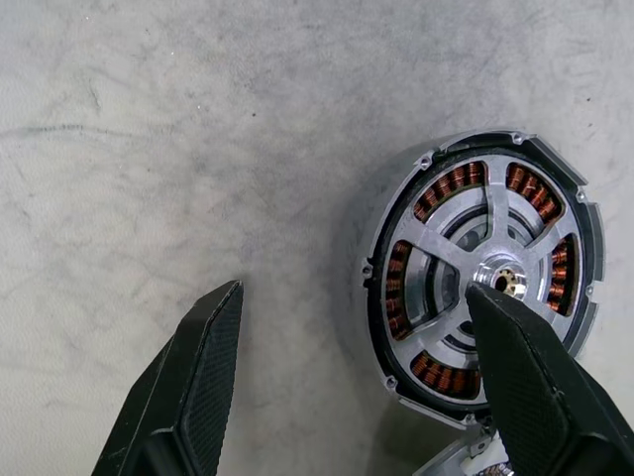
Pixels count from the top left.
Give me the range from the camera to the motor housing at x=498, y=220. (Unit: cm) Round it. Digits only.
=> 10
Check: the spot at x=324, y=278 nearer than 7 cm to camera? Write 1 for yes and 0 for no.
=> 0
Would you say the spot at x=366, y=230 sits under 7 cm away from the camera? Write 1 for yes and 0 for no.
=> 0
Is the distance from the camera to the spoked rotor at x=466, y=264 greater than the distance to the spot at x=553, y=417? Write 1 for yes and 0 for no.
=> 1
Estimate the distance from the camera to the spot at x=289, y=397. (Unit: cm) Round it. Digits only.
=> 10
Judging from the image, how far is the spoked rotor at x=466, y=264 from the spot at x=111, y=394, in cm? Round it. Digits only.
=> 9
